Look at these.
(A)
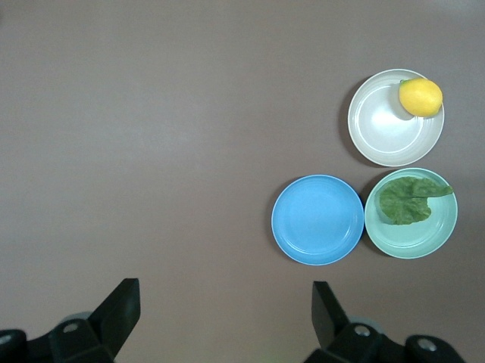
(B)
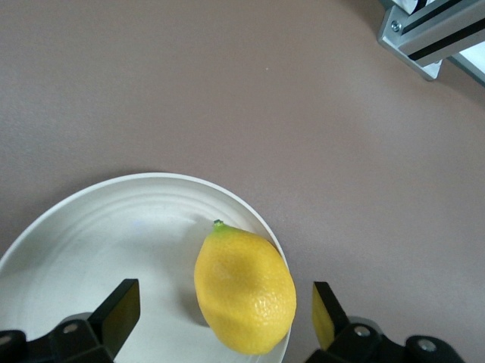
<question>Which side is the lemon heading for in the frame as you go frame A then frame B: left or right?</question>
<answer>Left.</answer>
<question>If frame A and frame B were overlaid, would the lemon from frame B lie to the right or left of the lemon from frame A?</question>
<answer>Left.</answer>
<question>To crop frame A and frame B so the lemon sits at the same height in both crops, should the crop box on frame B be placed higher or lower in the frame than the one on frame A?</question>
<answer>Lower.</answer>
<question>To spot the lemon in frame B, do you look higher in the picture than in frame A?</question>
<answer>No.</answer>
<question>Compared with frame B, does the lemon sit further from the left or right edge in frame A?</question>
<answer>Left.</answer>
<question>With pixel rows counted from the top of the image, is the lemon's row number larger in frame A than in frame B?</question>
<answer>No.</answer>
